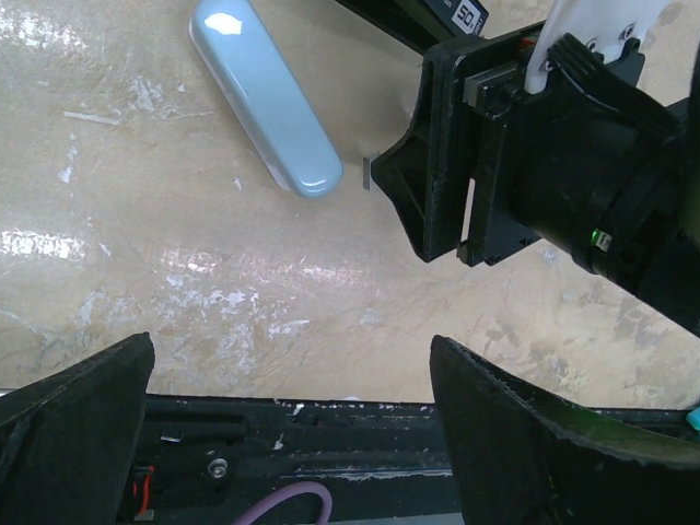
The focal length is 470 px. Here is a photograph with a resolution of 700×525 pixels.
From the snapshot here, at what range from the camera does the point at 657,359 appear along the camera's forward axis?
1.650 ft

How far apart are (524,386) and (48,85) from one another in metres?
0.243

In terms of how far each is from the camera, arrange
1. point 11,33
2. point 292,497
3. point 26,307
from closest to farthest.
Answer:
point 11,33, point 26,307, point 292,497

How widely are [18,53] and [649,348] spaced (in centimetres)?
56.6

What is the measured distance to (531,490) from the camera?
83 millimetres

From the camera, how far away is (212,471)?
12.55 inches

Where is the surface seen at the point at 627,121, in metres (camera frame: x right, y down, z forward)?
(0.093, -0.047, 0.164)

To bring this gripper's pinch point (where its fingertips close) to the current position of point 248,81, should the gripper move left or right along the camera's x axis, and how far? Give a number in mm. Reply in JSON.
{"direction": "left", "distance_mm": 28}

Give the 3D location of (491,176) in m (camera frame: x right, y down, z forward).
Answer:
(0.053, -0.032, 0.181)

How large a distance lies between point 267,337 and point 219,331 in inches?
1.29

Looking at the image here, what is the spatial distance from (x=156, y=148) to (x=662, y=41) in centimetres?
36.6

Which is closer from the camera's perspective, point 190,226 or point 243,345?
point 190,226

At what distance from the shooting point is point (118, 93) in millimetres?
230

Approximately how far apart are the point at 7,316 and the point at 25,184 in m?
0.074

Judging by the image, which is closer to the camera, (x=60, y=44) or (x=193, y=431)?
(x=60, y=44)

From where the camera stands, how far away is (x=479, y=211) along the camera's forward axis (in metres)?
0.196

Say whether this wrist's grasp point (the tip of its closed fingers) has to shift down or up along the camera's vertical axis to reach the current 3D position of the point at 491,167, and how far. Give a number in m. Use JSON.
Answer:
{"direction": "up", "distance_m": 0.061}

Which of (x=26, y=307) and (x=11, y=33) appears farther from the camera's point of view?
(x=26, y=307)

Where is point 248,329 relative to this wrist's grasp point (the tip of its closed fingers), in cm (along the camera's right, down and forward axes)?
(-4.8, 1.8, 15.6)

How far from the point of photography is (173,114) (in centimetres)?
24.3

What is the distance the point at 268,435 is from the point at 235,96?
0.234m

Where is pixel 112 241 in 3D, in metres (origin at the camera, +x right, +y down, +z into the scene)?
(-0.132, -0.012, 0.251)

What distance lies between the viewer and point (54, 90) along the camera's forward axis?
218 millimetres

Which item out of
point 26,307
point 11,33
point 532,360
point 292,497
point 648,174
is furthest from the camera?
point 532,360

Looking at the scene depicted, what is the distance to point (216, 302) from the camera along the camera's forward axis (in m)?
0.288

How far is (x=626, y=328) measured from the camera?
46.3 cm

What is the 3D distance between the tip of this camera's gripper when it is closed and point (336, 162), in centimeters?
11.6
